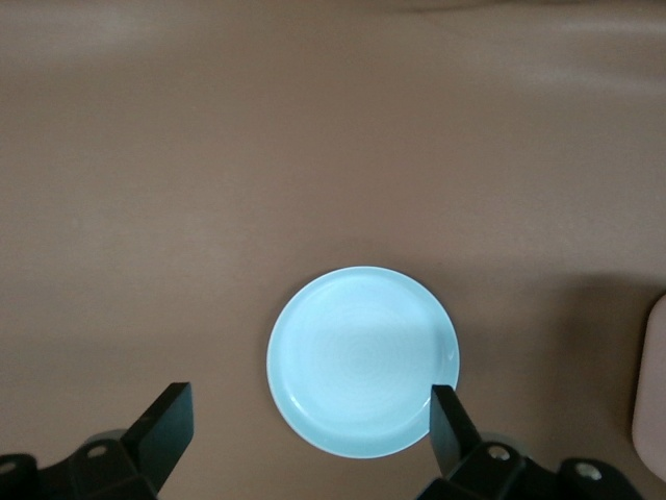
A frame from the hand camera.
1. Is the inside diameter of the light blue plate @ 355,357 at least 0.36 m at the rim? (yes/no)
No.
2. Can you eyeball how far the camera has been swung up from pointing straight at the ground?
2 degrees.
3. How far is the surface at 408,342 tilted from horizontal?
3 degrees.
